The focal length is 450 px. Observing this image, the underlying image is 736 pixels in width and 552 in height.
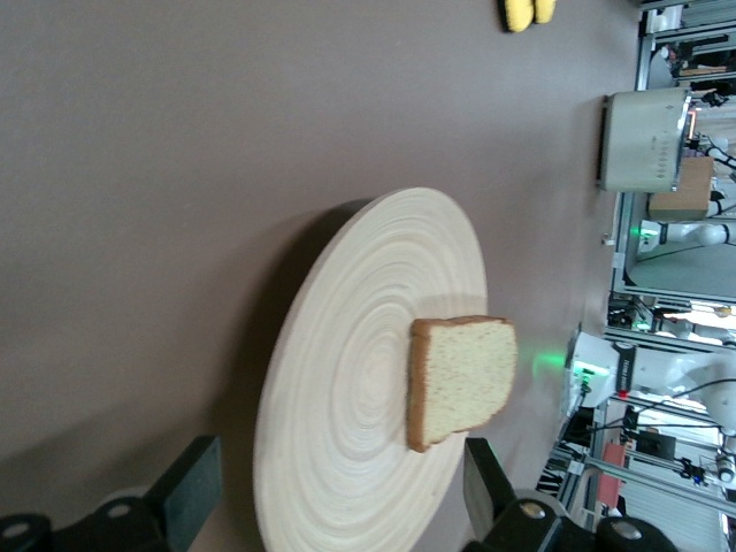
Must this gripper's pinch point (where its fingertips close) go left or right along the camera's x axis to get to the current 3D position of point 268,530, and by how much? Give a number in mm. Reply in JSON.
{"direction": "left", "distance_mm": 43}

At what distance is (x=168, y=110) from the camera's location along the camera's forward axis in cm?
19.7

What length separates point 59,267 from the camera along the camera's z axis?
0.170 meters

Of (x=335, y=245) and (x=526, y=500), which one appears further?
(x=335, y=245)

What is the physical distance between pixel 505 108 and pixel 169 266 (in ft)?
1.542

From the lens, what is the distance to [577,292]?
1164 millimetres

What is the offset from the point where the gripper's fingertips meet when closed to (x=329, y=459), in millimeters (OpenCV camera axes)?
(-18, 59, 137)

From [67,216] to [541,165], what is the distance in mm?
681

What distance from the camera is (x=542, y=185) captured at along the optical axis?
0.730 m

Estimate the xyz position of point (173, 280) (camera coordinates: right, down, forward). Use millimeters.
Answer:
(-94, 0, 209)

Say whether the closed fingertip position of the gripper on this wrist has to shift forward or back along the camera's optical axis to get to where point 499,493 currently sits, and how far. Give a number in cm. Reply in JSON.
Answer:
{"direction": "back", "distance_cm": 4.9}

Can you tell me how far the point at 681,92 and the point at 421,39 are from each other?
96.1 centimetres

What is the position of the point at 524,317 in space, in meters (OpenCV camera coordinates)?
(0.253, 0.061, 0.735)

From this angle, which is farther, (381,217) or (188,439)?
(381,217)

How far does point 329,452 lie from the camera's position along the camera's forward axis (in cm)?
30.1

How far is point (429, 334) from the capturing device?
37.8cm

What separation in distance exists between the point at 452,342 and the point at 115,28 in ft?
1.058

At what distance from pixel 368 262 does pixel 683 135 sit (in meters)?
1.068

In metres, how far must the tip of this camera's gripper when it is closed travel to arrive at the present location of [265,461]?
0.079

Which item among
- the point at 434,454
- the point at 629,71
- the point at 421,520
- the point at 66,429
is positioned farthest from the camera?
the point at 629,71

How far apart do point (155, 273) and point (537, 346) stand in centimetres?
77.8

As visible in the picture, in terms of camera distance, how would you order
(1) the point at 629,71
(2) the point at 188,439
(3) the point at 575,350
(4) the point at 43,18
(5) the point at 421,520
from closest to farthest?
(4) the point at 43,18 < (2) the point at 188,439 < (5) the point at 421,520 < (3) the point at 575,350 < (1) the point at 629,71

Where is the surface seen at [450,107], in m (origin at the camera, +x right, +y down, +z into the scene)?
(0.075, -0.166, 0.424)

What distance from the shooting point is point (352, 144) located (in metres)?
0.309

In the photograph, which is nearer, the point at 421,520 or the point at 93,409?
the point at 93,409

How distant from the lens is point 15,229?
15.7 centimetres

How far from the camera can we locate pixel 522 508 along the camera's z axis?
107 mm
